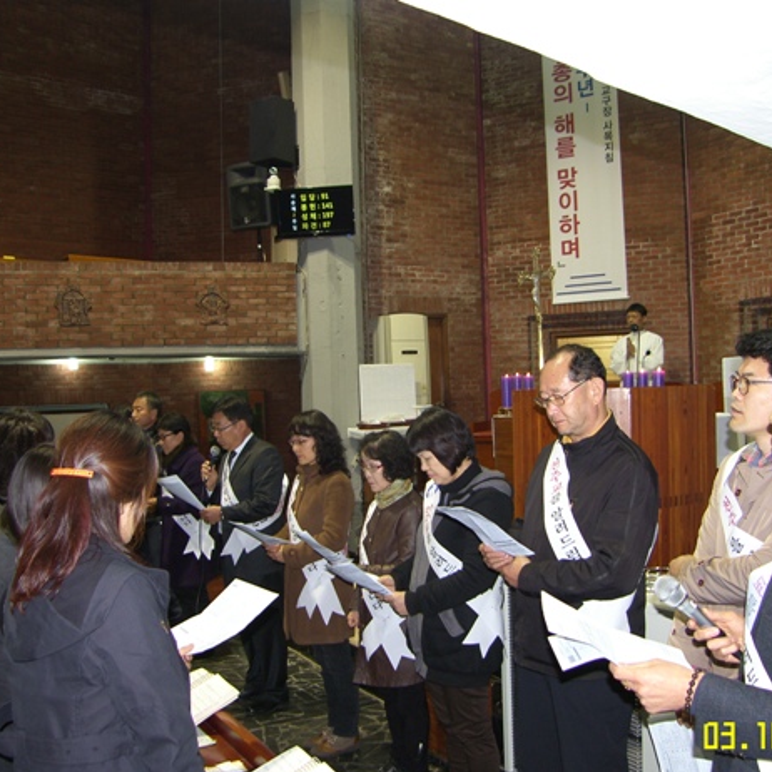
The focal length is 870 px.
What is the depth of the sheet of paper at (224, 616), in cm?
200.0
